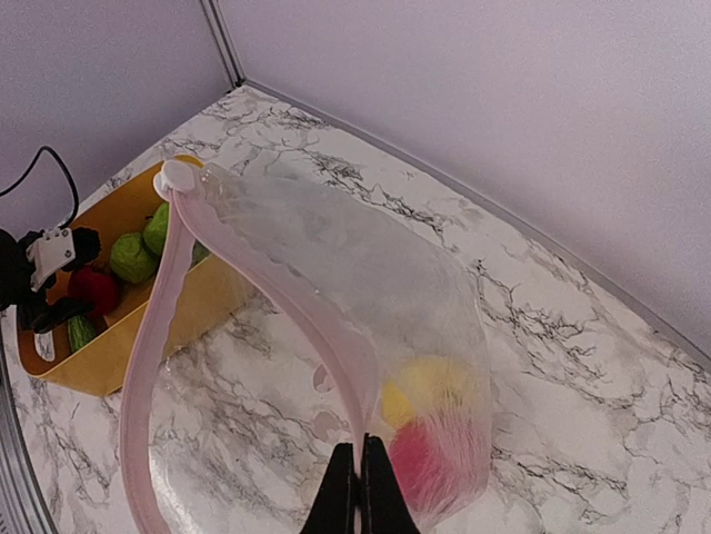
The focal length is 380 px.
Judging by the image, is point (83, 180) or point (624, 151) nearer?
point (624, 151)

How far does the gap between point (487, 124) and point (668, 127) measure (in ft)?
0.712

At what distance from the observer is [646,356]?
0.329m

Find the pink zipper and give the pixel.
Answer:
(277, 300)

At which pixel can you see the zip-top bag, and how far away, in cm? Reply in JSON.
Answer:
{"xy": [368, 267], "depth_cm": 41.5}

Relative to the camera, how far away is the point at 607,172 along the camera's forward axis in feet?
1.063

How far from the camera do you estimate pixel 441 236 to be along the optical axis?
462mm

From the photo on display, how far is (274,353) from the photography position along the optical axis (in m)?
0.409

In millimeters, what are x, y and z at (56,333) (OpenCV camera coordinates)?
(-389, 93, 406)

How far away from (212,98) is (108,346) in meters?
0.684

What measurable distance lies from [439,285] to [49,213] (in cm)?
79.7

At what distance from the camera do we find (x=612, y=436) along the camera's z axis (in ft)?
0.968

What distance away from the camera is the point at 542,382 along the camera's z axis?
34.3cm

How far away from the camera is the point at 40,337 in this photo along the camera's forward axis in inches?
14.79

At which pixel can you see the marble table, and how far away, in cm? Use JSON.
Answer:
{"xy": [578, 367], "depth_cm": 34.3}

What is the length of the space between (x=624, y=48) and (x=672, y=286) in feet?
0.867

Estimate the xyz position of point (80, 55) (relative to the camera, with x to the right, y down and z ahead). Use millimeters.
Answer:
(-517, -405, 542)

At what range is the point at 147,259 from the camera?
460 mm

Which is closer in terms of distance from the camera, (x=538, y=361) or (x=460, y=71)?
(x=538, y=361)
